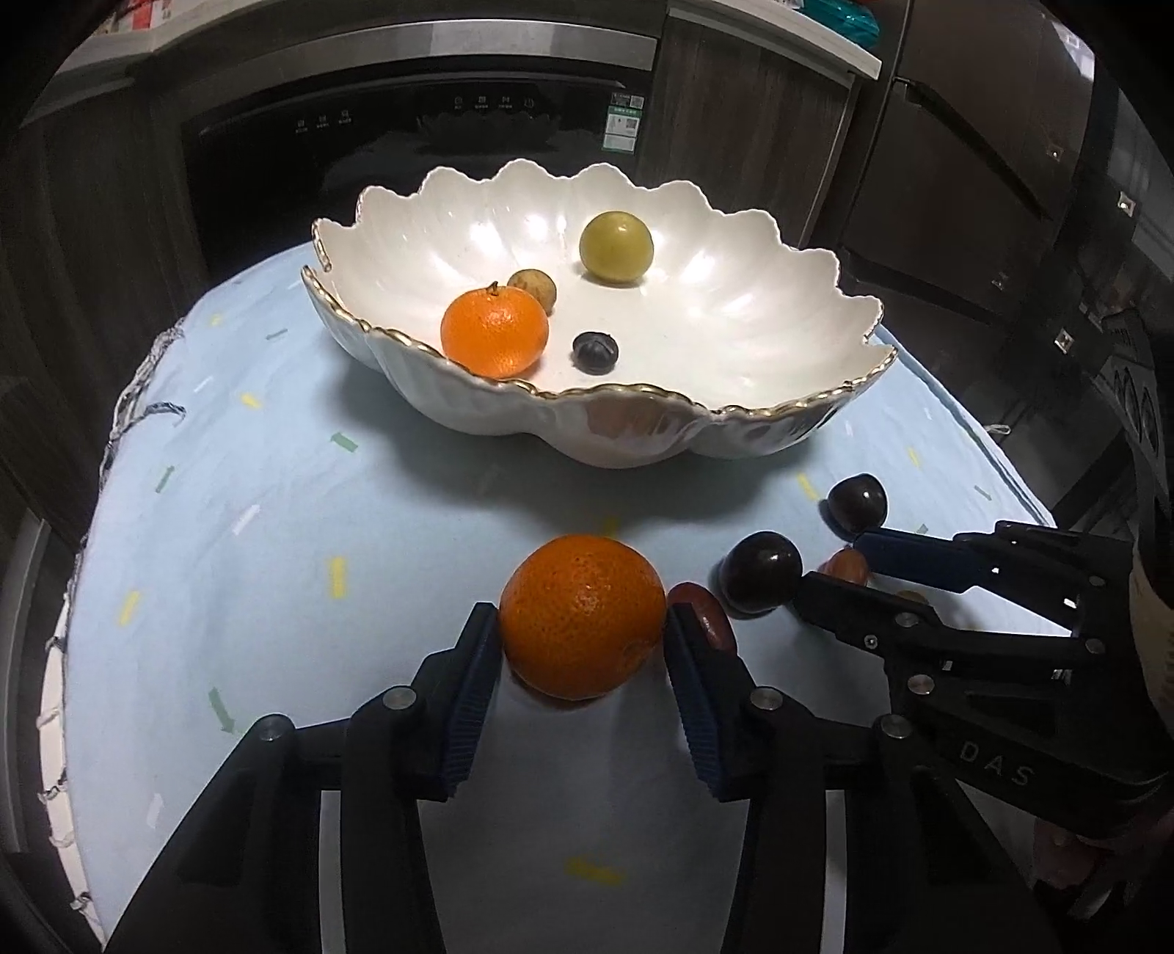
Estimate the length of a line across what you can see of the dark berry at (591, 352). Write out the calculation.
True size ≈ 2.0 cm
Edge pixels: (572, 352), (618, 352)
Apparent size = 618 − 572 = 46 px
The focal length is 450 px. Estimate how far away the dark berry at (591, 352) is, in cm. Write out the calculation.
Distance from the camera = focal length × true size ÷ apparent size = 450 × 2.0 ÷ 46 = 19.6 cm
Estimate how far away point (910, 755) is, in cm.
5.3
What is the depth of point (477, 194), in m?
0.245
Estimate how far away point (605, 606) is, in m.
0.099
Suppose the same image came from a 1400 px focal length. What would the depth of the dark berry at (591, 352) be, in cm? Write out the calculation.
Distance from the camera = focal length × true size ÷ apparent size = 1400 × 2.0 ÷ 46 = 60.9 cm
